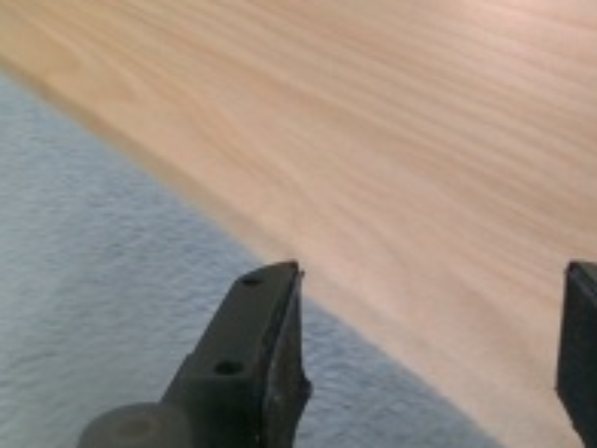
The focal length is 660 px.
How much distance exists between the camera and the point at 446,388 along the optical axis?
0.145 m

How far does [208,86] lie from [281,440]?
0.176 meters

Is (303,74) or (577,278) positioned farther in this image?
(303,74)

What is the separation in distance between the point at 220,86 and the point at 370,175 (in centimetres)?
7.3

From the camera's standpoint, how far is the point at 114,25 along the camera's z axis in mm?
282

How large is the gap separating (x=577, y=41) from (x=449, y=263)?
0.086 metres

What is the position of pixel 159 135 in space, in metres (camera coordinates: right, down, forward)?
(-0.045, -0.029, 0.230)

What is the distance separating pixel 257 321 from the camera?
8.6cm

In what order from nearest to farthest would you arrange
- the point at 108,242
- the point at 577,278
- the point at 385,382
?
the point at 577,278 → the point at 385,382 → the point at 108,242

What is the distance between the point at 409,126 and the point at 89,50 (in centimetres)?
14.4

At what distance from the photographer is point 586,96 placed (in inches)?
7.18

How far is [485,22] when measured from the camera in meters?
0.214

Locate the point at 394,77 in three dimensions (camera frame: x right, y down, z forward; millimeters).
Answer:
(31, -46, 211)

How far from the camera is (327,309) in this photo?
168mm

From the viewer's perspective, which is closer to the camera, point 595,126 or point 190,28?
point 595,126

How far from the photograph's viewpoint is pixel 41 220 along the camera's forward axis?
0.211 metres

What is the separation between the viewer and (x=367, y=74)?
0.709 feet

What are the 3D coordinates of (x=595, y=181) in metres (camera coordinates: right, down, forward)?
(0.077, -0.011, 0.164)

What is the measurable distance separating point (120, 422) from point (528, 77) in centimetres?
16.4

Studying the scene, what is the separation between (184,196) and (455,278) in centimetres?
9.0

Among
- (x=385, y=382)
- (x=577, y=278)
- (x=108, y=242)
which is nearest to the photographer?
(x=577, y=278)

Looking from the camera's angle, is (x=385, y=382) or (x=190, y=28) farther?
(x=190, y=28)

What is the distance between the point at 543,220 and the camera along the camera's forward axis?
163 millimetres
